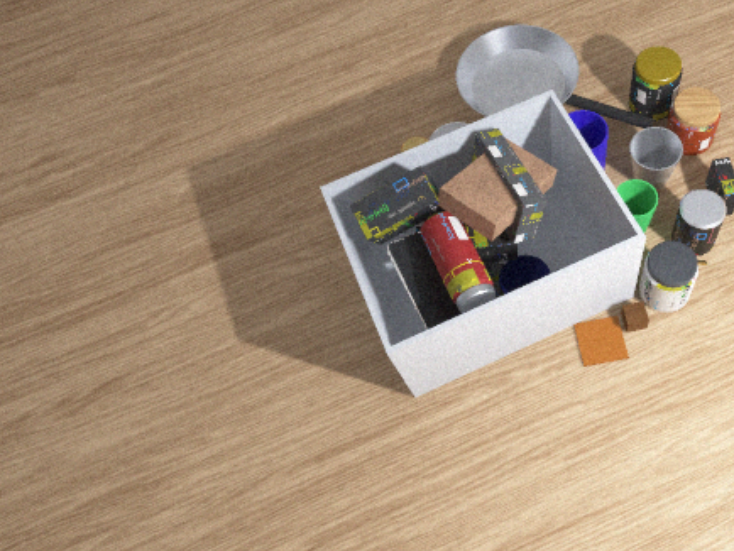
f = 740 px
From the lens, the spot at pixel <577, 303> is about 1130mm away.
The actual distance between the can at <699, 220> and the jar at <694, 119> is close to 206mm.
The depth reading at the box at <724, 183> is 1162mm.
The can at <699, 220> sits 1113mm from the camera.
